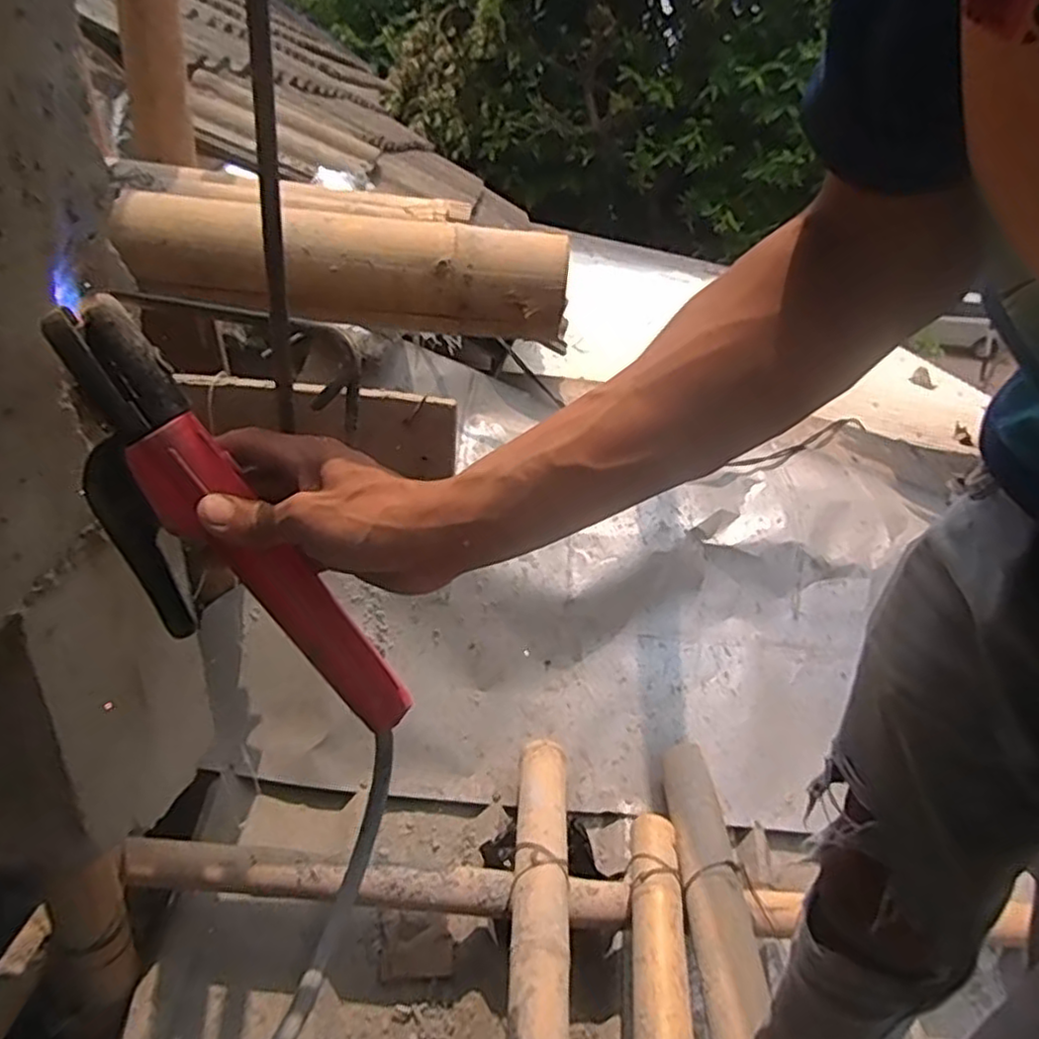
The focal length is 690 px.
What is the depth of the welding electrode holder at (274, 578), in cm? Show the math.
Opposite edges: (59, 306), (372, 732)
Real size ≈ 27.3 cm
Apparent size = √((372 - 59)² + (732 - 306)²) = 529 px
Distance from the camera = focal length × real size / apparent size = 690 × 27.3 / 529 = 35.6 cm
